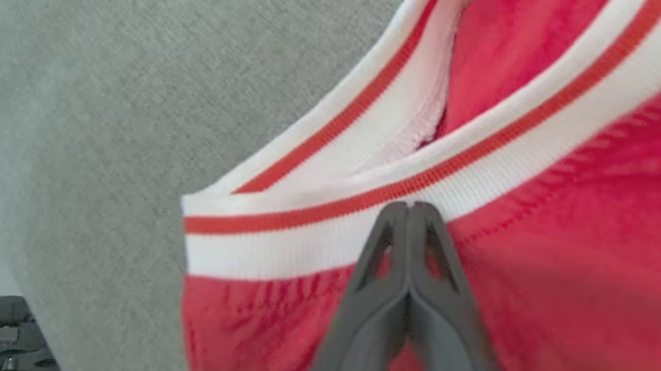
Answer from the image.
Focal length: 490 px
The range from the camera to the point at (x=207, y=44) is 0.157 meters.
The range from the camera to the point at (x=317, y=52) is 0.137 meters.
The range from the camera to the point at (x=143, y=131) is 0.161 meters.
The range from the camera to the point at (x=52, y=91) is 0.184 meters.
